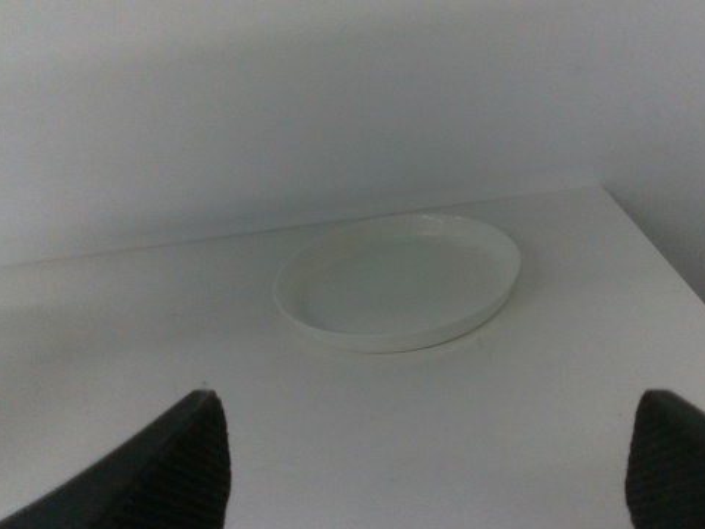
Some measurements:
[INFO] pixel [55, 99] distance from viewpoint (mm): 600
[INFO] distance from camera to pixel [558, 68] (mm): 572
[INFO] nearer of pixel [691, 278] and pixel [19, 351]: pixel [19, 351]
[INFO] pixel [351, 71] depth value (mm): 580
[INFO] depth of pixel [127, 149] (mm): 622
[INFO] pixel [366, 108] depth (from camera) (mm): 596
